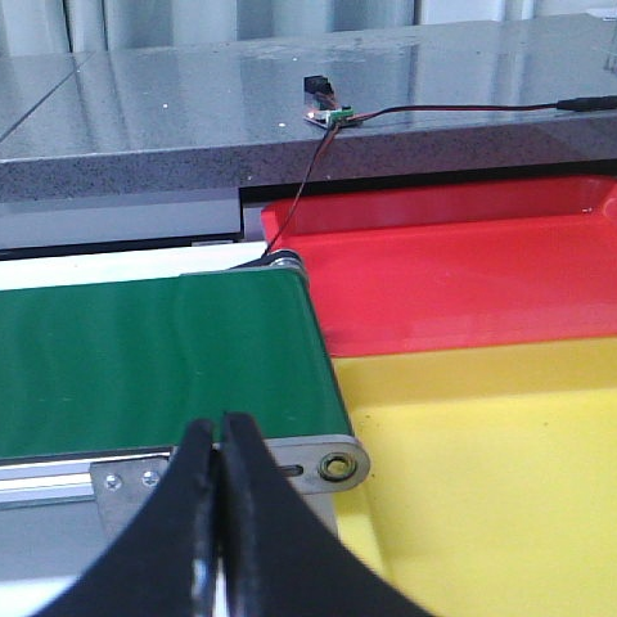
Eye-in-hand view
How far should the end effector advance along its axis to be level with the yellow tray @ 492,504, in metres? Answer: About 0.155 metres, forward only.
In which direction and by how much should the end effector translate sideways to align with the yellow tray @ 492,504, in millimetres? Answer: Just about 129 millimetres right.
